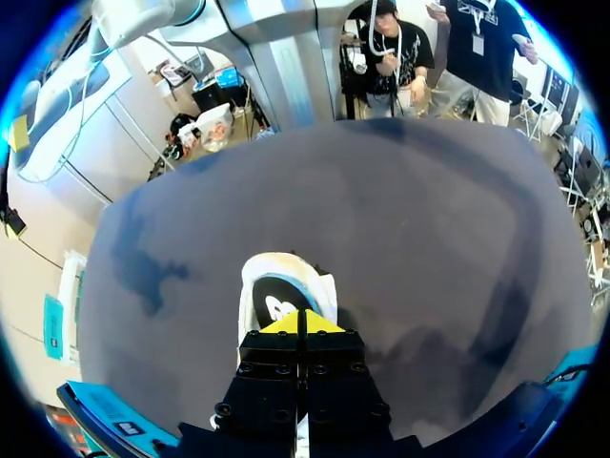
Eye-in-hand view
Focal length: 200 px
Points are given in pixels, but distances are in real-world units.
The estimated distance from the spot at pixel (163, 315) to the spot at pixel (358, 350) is 354 mm.
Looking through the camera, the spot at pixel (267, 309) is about 154 mm away.
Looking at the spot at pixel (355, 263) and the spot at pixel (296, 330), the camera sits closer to the spot at pixel (296, 330).
